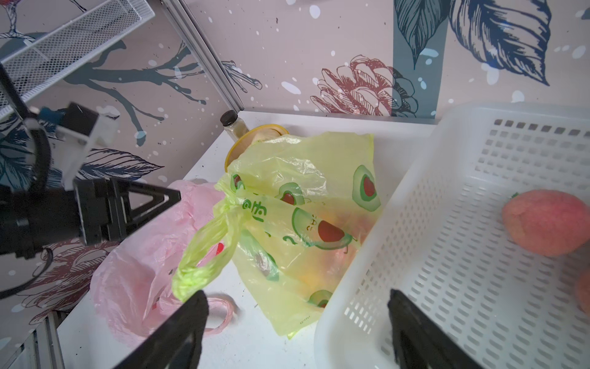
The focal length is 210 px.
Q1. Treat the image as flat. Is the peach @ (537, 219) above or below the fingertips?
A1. Above.

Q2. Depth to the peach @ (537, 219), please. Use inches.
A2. 8.5 inches.

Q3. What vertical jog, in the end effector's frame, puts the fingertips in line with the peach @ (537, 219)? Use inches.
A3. 1.6 inches down.

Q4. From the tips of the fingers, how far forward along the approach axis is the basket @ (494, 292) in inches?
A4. 3.9 inches.

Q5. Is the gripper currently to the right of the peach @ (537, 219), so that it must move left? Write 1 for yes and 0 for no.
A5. 0

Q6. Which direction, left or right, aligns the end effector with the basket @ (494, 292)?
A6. Right.

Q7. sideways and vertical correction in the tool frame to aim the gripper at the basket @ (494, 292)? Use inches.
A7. 9.0 inches right, then 4.9 inches down.

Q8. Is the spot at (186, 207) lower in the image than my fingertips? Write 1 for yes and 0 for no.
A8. 0.

